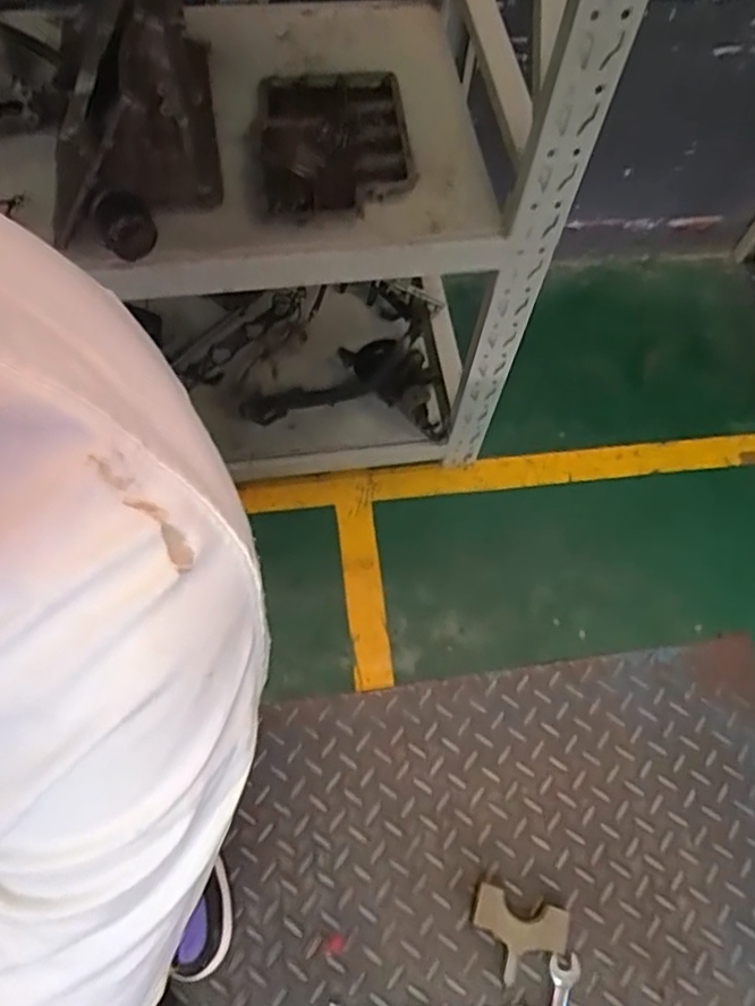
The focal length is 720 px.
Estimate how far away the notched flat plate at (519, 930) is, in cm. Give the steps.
Opposite edges: (481, 881), (565, 952)
True size: about 11.3 cm
Size in pixels = sqrt((565 - 481)^2 + (952 - 881)^2) = 110 px
Depth = focal length * true size / size in pixels = 720 * 11.3 / 110 = 74.0 cm
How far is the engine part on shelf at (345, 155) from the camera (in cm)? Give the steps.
Opposite edges: (256, 151), (410, 150)
True size: about 23.5 cm
Size in pixels = sqrt((410 - 256)^2 + (151 - 150)^2) = 154 px
Depth = focal length * true size / size in pixels = 720 * 23.5 / 154 = 109.9 cm
